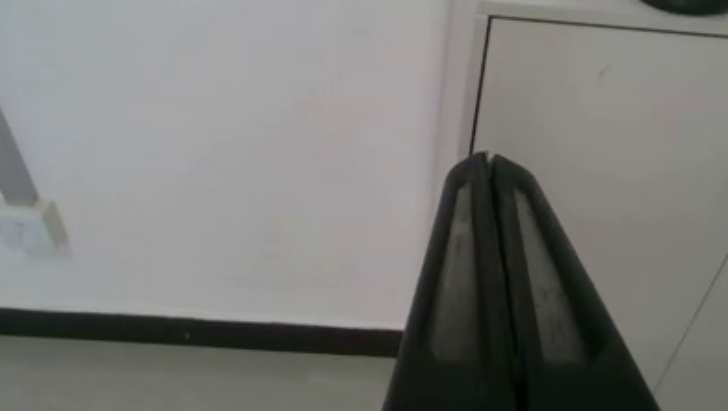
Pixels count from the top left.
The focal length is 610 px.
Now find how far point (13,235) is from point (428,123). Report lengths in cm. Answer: Roughly 67.7 cm
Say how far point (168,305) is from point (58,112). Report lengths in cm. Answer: Roughly 39.8 cm
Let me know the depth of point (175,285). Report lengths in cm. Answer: Roughly 109.9 cm
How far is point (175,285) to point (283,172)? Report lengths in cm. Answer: Roughly 32.8 cm
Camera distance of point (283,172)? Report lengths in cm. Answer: Roughly 92.9 cm
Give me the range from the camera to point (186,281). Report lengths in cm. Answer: Roughly 109.1 cm
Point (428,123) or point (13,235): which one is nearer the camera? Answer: Point (428,123)
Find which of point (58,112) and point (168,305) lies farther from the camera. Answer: Point (168,305)
